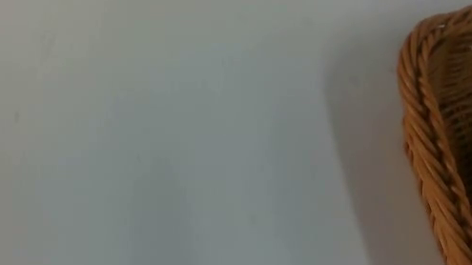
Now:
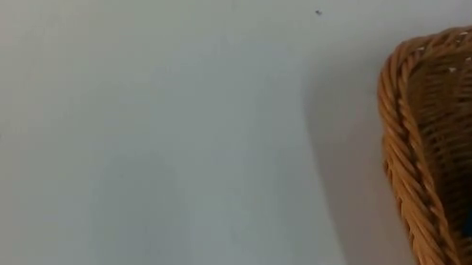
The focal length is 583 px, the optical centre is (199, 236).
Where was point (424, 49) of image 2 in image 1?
[445, 26]
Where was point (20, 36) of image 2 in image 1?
[38, 22]
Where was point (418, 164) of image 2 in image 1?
[439, 143]
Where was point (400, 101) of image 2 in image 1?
[420, 79]
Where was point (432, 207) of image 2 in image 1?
[453, 186]
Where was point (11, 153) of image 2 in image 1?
[31, 138]
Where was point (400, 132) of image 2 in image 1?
[421, 111]
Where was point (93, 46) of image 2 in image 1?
[111, 30]
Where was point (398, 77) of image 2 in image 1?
[418, 55]
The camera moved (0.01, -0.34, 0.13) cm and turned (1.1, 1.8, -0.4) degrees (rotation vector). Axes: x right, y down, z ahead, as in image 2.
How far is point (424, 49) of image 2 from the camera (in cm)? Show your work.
Match in image 1: (445, 26)
Lens distortion: small
Corrected for the turn = (445, 26) rotated by (-1.1, -1.8, 0.4) degrees = (424, 43)
Parallax in y = 43 - 49 = -6 px, too small to triangulate
Depth by eye ≈ 30.9 cm
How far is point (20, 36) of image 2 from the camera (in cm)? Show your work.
Match in image 1: (38, 22)
Lens distortion: small
Corrected for the turn = (38, 22) rotated by (-1.1, -1.8, 0.4) degrees = (21, 32)
Parallax in y = 32 - 36 = -4 px, too small to triangulate
Depth by eye ≈ 35.3 cm
